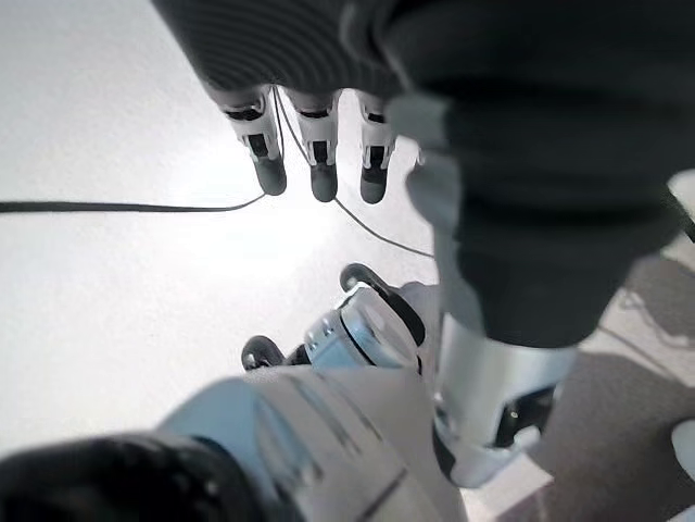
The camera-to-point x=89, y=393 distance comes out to 71.0 centimetres.
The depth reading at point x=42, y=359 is 72.2 centimetres.
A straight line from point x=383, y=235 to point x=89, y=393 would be 70.2 centimetres long.
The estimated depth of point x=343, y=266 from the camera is 60.6 centimetres.
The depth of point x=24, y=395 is 73.8 centimetres.
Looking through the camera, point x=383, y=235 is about 58.5 centimetres away.
